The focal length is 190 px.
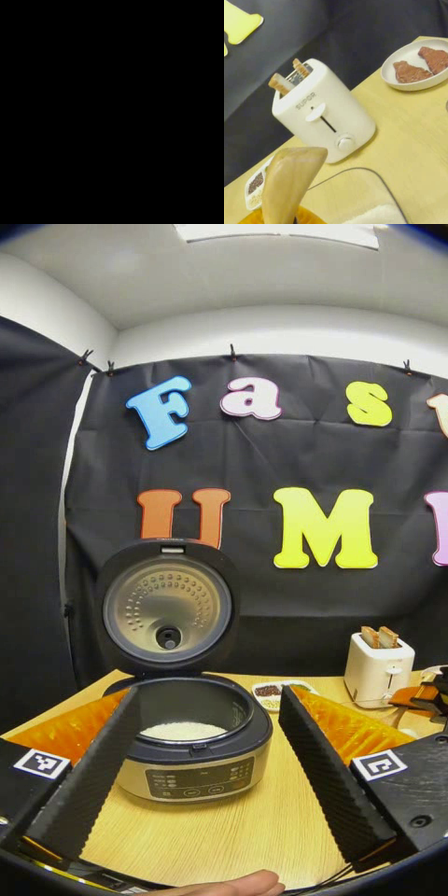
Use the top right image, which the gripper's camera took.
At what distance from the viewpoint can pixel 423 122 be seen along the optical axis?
0.304m

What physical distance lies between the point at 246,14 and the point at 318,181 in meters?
0.604

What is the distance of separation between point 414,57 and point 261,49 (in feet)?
1.526

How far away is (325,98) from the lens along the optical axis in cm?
27.7

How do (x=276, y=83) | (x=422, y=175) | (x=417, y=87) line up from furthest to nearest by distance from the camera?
(x=417, y=87) > (x=276, y=83) > (x=422, y=175)

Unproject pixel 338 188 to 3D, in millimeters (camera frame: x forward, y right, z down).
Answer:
(296, 12, 147)

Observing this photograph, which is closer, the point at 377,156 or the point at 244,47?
the point at 377,156

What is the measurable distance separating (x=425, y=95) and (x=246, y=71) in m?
0.530

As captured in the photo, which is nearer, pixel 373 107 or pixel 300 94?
pixel 300 94

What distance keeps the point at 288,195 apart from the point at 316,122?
20.1 cm

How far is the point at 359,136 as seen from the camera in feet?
1.038

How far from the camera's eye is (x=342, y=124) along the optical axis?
29.9 cm

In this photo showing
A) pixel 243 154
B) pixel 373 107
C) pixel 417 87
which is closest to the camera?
pixel 417 87

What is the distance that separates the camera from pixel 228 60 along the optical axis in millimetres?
527

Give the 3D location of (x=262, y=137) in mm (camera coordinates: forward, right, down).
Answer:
(633, -268, 105)

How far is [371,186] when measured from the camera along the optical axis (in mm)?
263

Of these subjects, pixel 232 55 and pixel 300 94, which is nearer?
pixel 300 94

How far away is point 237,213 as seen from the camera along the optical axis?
0.370 meters

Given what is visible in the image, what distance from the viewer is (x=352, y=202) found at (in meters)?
0.253

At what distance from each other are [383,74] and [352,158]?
255 mm

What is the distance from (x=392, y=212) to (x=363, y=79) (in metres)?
0.527

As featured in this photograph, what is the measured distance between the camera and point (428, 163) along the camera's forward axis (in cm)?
23.8

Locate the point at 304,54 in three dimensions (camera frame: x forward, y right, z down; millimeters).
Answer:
(575, -91, -214)
